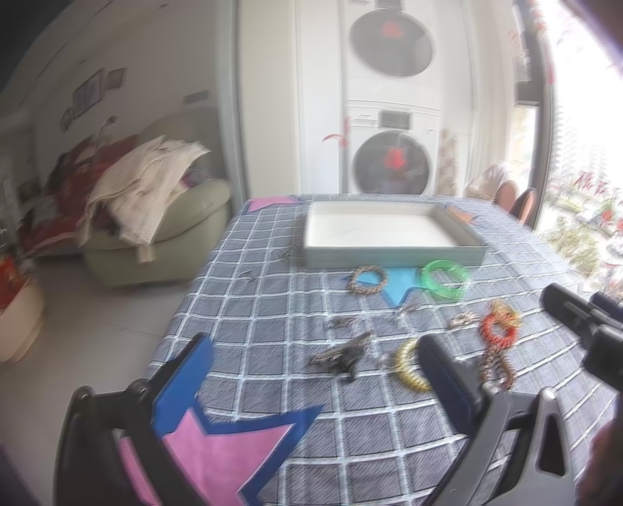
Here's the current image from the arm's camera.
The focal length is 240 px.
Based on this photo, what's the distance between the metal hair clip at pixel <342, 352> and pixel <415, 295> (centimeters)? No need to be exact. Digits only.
13

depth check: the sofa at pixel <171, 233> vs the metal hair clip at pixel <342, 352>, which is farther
sofa

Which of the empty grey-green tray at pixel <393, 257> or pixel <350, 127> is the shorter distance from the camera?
empty grey-green tray at pixel <393, 257>

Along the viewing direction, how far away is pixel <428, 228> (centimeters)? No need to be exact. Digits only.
45

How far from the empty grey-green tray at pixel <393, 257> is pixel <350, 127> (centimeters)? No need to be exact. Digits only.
122

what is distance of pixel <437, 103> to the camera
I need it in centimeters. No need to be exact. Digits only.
108

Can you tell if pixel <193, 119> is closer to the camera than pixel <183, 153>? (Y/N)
N

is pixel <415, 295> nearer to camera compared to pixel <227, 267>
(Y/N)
Y

